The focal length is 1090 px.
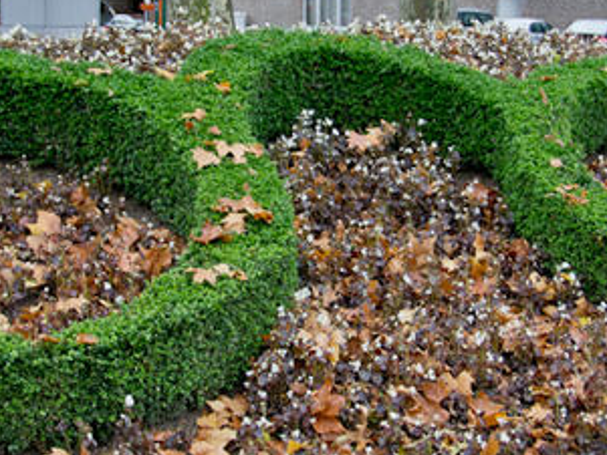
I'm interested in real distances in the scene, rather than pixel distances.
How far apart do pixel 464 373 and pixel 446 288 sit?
880mm

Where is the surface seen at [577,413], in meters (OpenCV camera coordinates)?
(1.30, 0.88, 5.23)

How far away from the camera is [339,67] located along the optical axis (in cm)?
779

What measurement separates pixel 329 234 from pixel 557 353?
168cm

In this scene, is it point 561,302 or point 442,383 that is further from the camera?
point 561,302

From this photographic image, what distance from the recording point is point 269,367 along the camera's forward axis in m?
5.20

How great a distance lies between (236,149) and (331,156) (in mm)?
1220

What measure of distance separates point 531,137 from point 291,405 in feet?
10.1

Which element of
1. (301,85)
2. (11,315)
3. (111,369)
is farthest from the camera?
(301,85)

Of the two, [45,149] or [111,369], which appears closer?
[111,369]

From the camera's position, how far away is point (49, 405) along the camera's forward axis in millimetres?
4581

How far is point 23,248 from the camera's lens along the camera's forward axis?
6.13 m

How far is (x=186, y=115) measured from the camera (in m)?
6.64

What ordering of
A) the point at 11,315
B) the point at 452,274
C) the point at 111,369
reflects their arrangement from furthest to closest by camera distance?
the point at 452,274 > the point at 11,315 > the point at 111,369

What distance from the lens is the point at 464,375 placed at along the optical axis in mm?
5315

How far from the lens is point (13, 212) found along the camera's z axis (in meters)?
6.44

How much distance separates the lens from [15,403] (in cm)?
453

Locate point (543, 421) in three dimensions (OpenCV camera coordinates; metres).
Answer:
(1.12, 0.90, 5.15)

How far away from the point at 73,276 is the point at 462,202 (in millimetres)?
2784

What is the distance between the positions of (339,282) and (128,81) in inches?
78.7

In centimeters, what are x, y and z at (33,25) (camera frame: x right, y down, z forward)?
(-326, -245, 1297)

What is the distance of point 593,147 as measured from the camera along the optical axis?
8025mm
